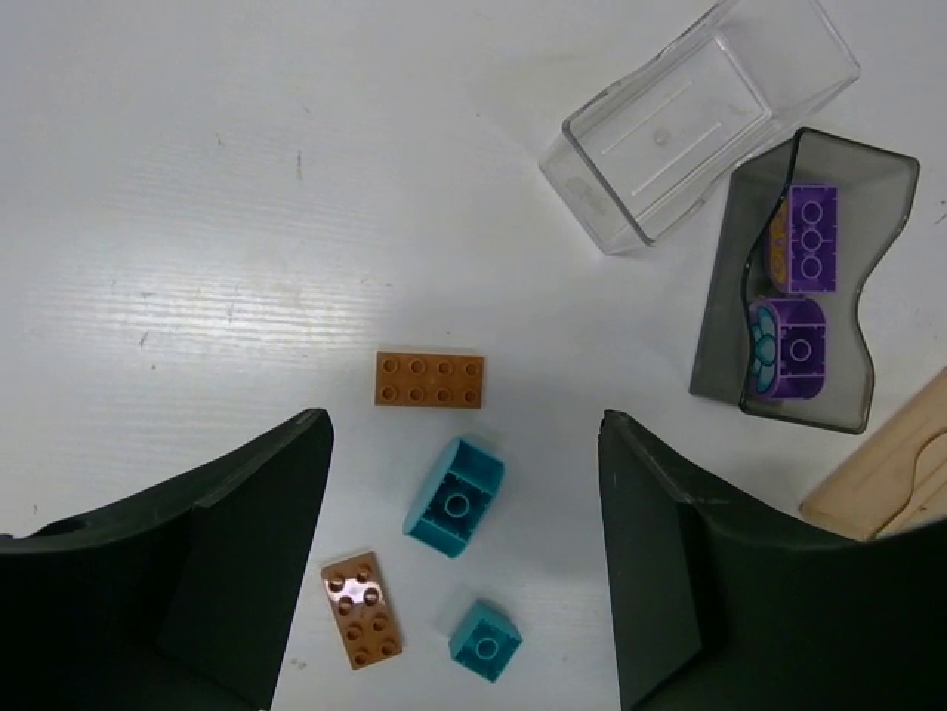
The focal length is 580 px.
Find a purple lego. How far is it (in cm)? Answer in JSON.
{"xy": [787, 371], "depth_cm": 34.1}
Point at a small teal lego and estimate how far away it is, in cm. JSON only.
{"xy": [462, 485], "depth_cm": 32.0}
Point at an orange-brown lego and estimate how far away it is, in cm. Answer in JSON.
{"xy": [409, 378], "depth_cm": 34.0}
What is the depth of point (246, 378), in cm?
33.5
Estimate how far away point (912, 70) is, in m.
0.39
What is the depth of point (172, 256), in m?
0.33
